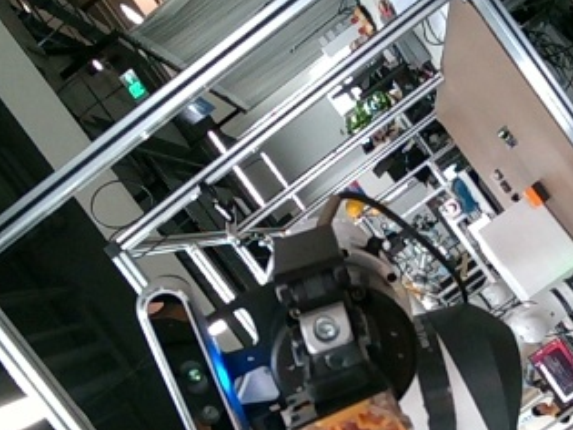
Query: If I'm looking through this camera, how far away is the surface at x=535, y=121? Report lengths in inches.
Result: 79.7 inches
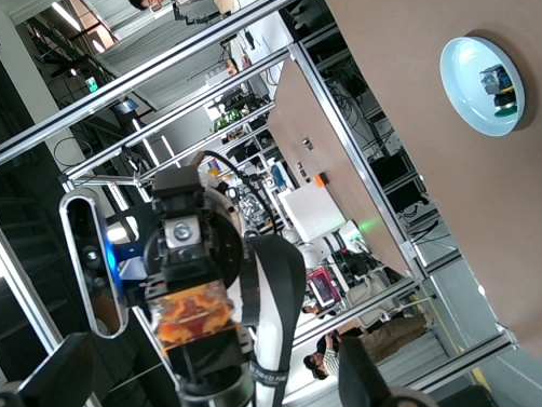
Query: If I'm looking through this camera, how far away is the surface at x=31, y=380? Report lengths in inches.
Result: 4.5 inches
